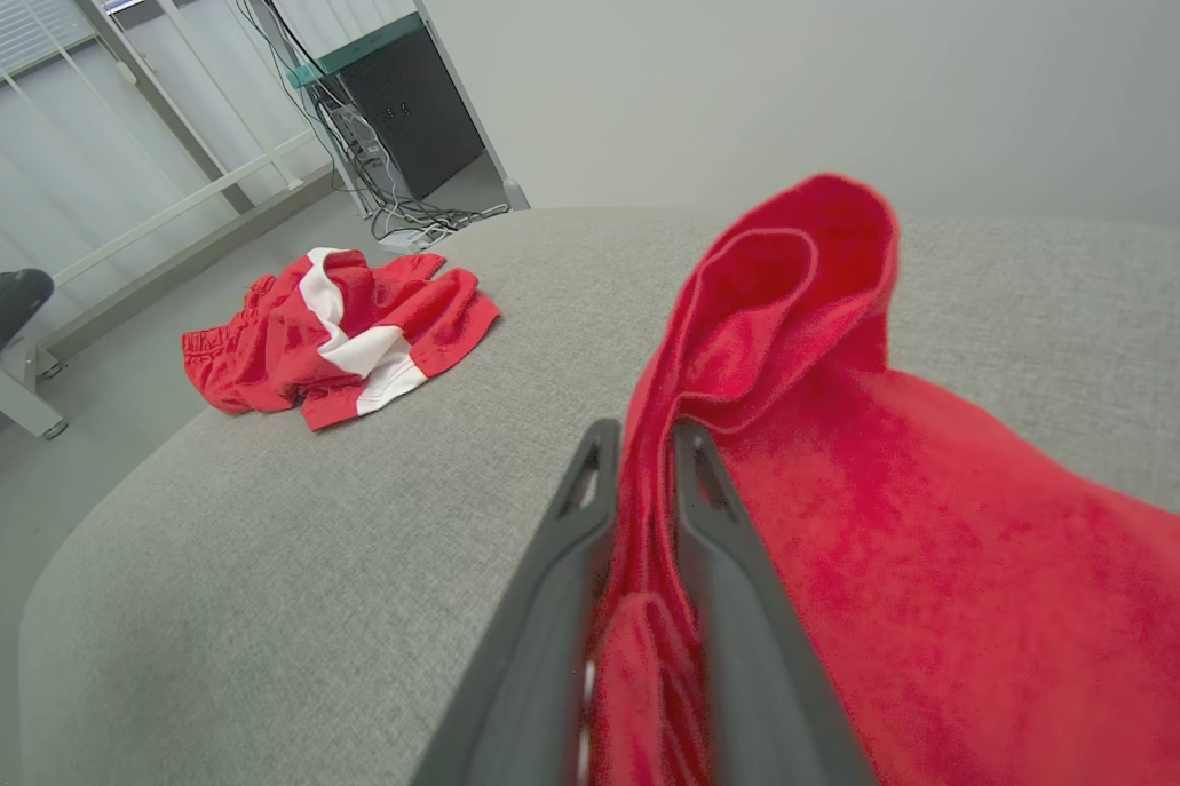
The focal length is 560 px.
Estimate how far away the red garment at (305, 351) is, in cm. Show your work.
Actual size ~ 17.0 cm
Opposite edges: (213, 404), (431, 279)
Size in pixels = sqrt((431 - 213)**2 + (404 - 279)**2) = 251 px
Distance = focal length * actual size / size in pixels = 560 * 17.0 / 251 = 37.9 cm
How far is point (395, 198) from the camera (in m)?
1.972
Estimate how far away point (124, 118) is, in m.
2.225
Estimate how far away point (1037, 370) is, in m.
0.190
